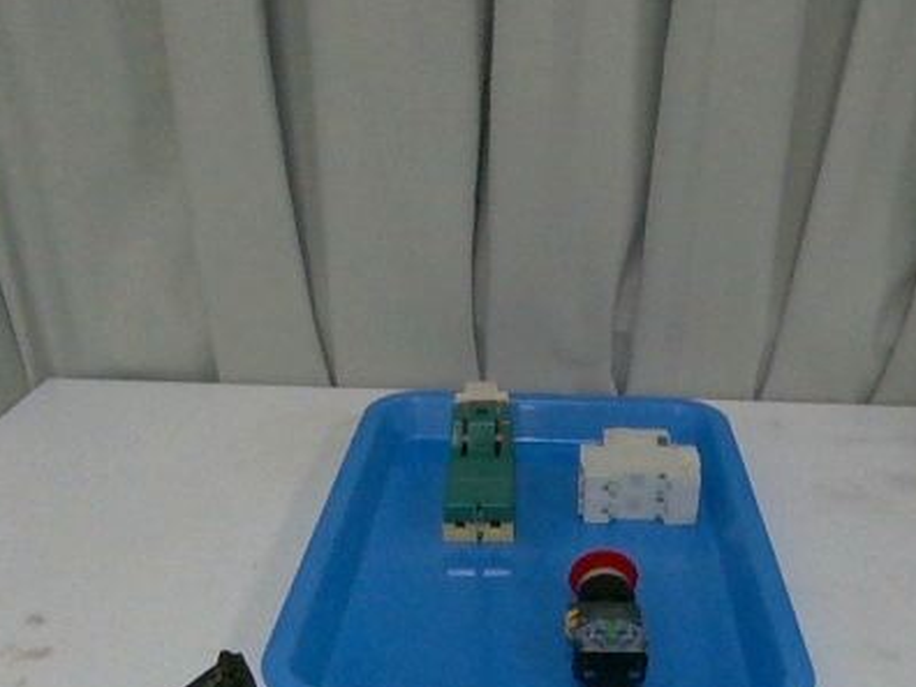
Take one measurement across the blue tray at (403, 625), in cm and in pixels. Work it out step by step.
Real span: about 25.9 cm
Edges: (307, 553), (776, 566)
Apparent span = sqrt((776 - 307)^2 + (566 - 553)^2) = 469 px
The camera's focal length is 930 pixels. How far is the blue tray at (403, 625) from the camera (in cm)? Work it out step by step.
Distance from the camera = focal length * real span / apparent span = 930 * 25.9 / 469 = 51.4 cm
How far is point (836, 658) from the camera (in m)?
0.49
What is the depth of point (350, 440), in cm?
69.3
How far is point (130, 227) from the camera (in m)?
0.69
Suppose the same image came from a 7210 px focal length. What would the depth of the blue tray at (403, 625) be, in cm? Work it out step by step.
Distance from the camera = focal length * real span / apparent span = 7210 * 25.9 / 469 = 398.2 cm
